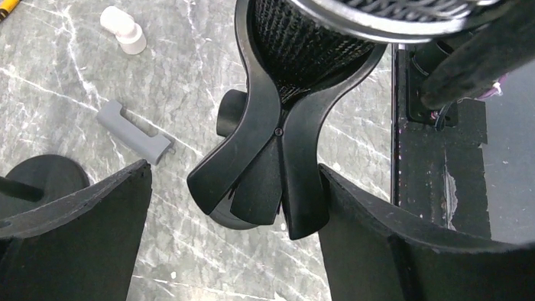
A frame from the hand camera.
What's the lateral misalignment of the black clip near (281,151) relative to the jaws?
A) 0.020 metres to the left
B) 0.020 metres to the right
B
